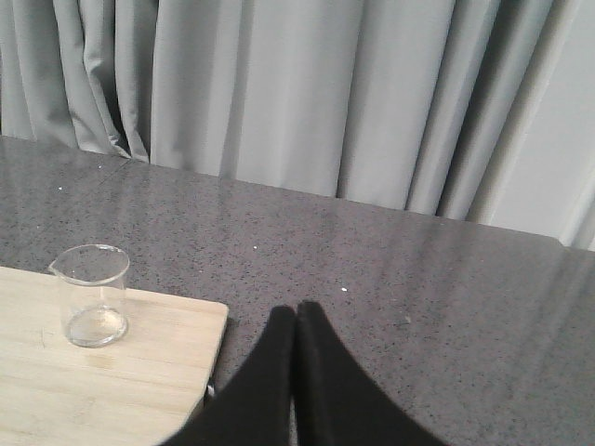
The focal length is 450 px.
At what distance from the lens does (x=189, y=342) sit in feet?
1.166

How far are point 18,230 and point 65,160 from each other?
7.94 inches

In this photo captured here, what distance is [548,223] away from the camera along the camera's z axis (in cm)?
69.8

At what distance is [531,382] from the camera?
40.8cm

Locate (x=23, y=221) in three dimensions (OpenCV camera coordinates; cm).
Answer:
(-30.3, 0.9, 50.2)

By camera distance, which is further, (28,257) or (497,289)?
(497,289)

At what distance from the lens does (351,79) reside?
0.638 metres

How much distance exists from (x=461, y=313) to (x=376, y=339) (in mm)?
117

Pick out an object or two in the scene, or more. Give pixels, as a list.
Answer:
- beaker [91, 295]

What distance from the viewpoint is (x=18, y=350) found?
322 mm

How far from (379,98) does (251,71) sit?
0.629ft

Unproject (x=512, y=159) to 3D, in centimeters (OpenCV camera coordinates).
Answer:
(30.6, -7.7, 66.2)

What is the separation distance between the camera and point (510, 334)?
467 mm

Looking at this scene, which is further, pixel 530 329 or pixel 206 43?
pixel 206 43

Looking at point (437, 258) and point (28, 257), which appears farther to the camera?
point (437, 258)

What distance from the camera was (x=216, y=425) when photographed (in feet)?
0.218

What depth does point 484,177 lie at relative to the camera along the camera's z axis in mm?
703

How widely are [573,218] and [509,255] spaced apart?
14.4cm
